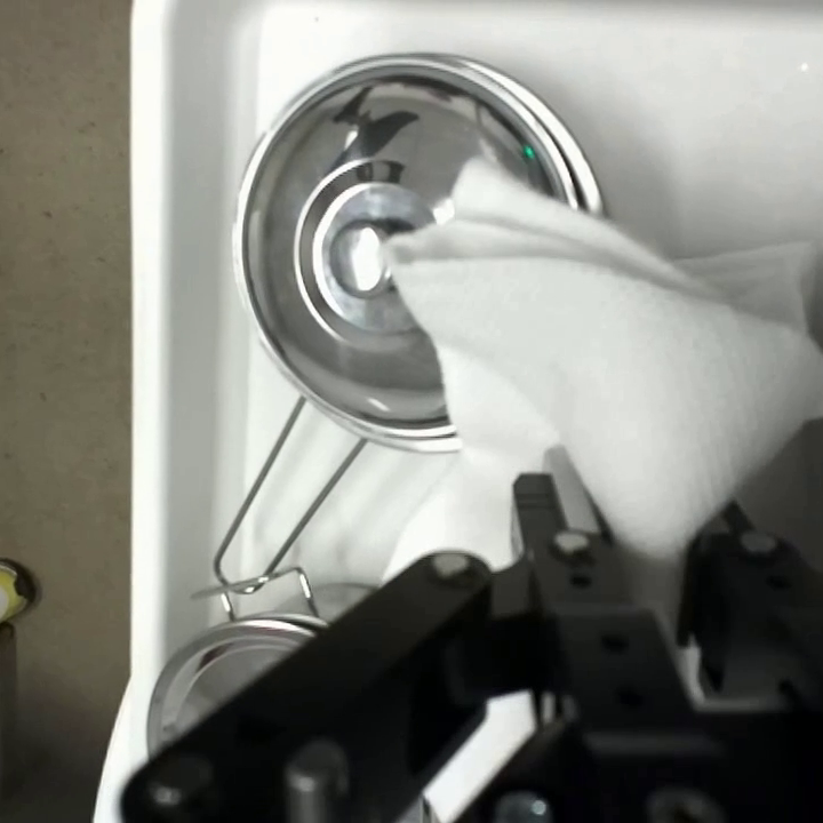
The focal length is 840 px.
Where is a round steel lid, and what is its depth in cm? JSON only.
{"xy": [366, 150], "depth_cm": 20.5}
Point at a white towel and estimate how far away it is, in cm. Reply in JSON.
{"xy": [630, 358], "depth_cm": 14.4}
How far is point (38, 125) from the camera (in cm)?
126.4
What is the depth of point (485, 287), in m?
0.159
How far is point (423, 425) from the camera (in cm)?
22.1
